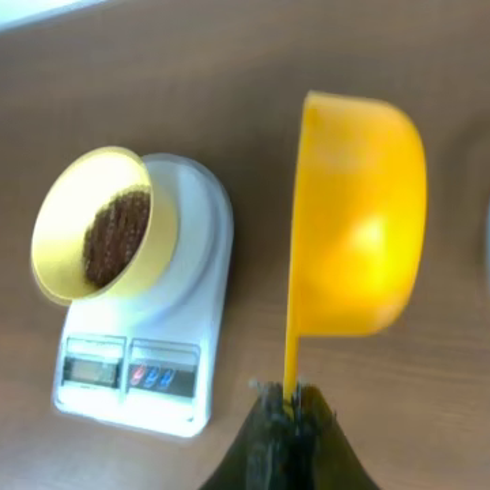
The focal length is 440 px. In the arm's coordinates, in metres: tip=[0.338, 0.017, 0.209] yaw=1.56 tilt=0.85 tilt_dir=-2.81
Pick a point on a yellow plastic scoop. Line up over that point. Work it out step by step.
Yellow plastic scoop: pixel (360, 178)
Where the gripper would land: (417, 408)
Gap right in the picture ≈ 0.015 m (measured in the arm's xy plane; from this camera angle, the point appears left of the landing spot)
Gap up in the picture ≈ 0.054 m
Picture right, in the arm's axes = (cos(yaw), sin(yaw)) = (cos(1.56), sin(1.56)) = (0.011, 1.000)
Picture up, in the arm's axes = (-sin(yaw), cos(yaw)) = (-1.000, 0.011)
Move = gap right · picture right + gap up · picture up = 0.015 · (0.011, 1.000) + 0.054 · (-1.000, 0.011) = (-0.054, 0.016) m
Target = tip + move = (0.338, 0.017) + (-0.054, 0.016) = (0.284, 0.033) m
Distance to move = √((-0.054)² + 0.016²) = 0.056 m
Lined up already (within 0.02 m)? 0.056 ≥ 0.02, so no
